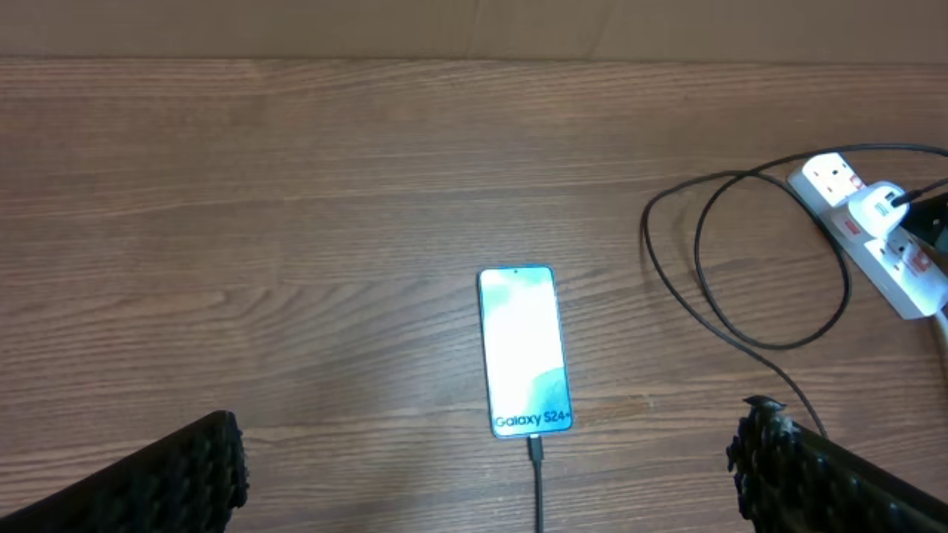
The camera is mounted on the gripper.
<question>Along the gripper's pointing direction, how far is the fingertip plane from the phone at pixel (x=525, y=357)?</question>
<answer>Approx. 29.9 centimeters</answer>
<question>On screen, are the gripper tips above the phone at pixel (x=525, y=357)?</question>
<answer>No</answer>
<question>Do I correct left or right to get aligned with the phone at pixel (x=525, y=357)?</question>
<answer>Right</answer>
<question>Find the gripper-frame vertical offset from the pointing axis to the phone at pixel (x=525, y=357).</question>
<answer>Down 20.3 centimeters</answer>
